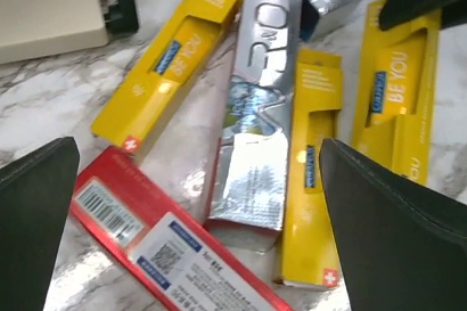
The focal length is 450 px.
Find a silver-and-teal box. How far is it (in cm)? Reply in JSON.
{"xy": [257, 111], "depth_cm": 31.0}
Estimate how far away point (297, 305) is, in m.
0.30
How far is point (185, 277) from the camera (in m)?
0.26
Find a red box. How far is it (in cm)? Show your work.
Position in the image: (187, 270)
Edges: (169, 310), (226, 249)
Span in the image = sqrt((226 - 169)**2 + (310 - 249)**2) = 83 px
Actual span ~ 4.6 cm
Distance from the camera = focal length * actual span / span in the image = 450 * 4.6 / 83 = 24.9 cm
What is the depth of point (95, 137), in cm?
32.8
